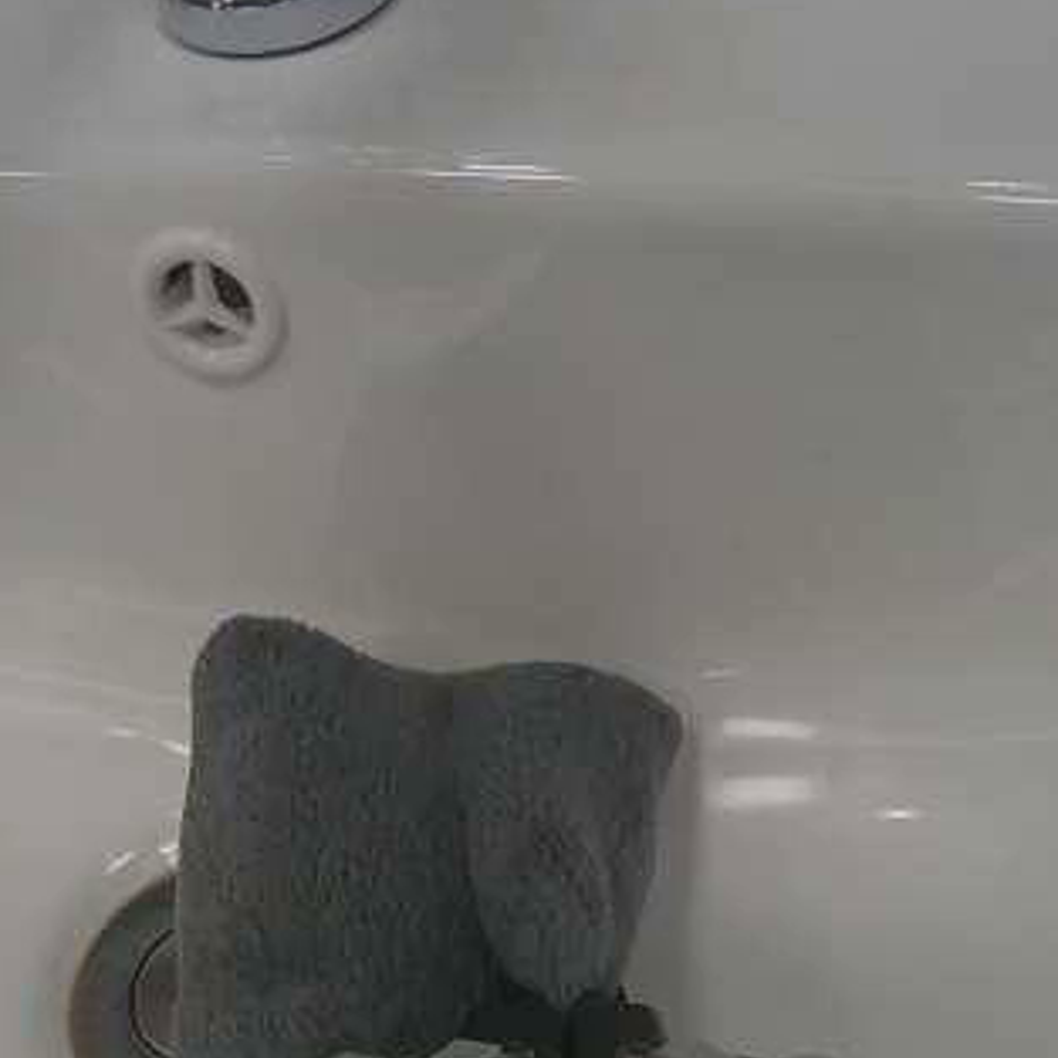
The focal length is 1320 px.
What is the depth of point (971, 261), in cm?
20.1
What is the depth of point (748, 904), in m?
0.253
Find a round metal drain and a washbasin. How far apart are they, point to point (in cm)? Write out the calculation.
Round metal drain: at (211, 305), depth ≈ 24.0 cm
Washbasin: at (992, 343), depth ≈ 20.7 cm
Difference across the image ≈ 13.2 cm
Depth difference = 24.0 - 20.7 = 3.3 cm
Distance = sqrt(difference across the image^2 + depth difference^2) = sqrt(13.2^2 + 3.3^2) = 13.6 cm
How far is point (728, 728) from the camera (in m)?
0.261
